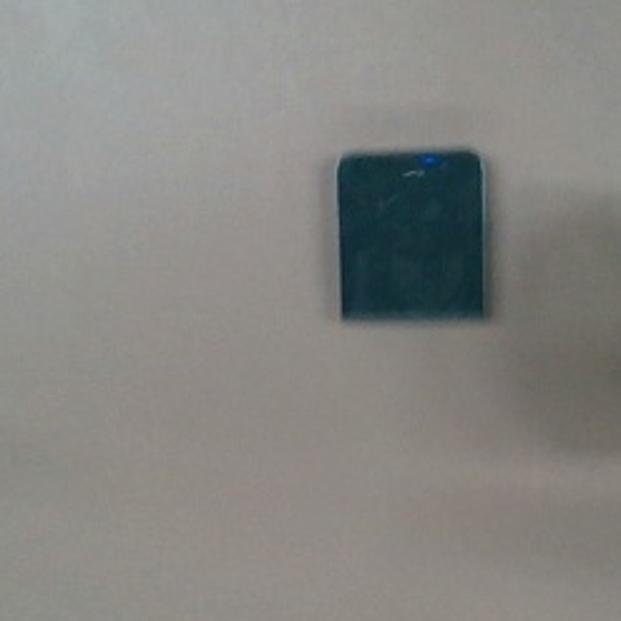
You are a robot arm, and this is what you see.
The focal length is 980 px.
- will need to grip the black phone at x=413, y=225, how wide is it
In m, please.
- 0.073 meters
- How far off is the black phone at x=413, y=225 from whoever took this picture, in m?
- 0.487 meters
